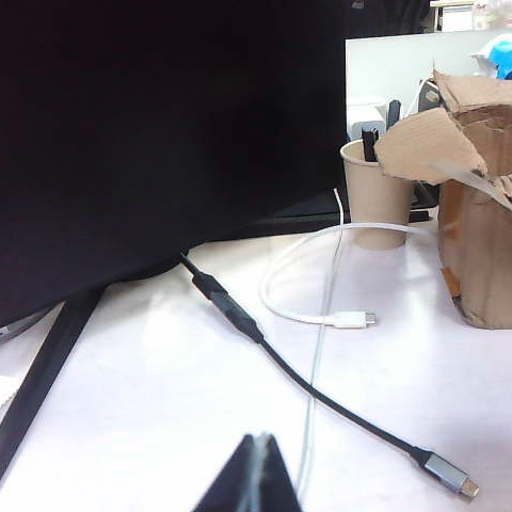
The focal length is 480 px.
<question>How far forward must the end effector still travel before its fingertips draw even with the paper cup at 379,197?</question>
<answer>0.356m in the pointing direction.</answer>
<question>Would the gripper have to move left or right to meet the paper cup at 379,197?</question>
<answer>Looks like right.</answer>
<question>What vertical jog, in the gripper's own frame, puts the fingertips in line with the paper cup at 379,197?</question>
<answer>Move 0.090m down.</answer>
